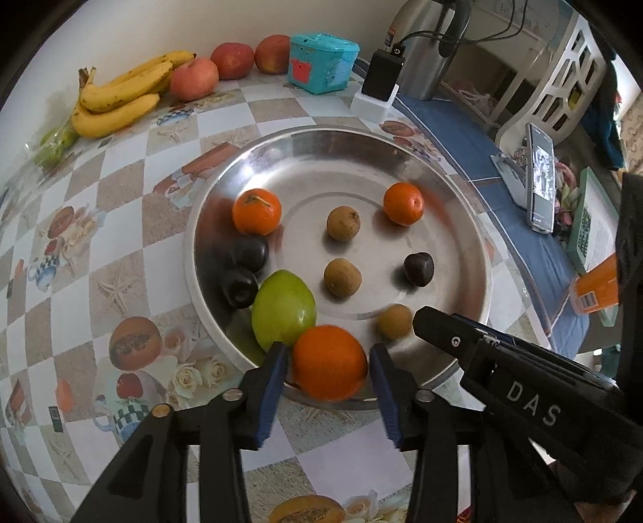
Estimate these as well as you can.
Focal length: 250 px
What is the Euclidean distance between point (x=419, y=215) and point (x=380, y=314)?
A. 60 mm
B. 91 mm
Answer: B
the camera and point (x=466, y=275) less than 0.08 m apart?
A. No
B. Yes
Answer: A
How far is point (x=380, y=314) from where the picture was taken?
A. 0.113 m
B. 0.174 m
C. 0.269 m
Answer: B
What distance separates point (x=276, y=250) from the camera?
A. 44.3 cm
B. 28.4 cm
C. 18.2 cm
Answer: C
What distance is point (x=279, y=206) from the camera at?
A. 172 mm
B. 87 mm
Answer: A
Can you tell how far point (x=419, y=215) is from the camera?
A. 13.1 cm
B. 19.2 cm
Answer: B
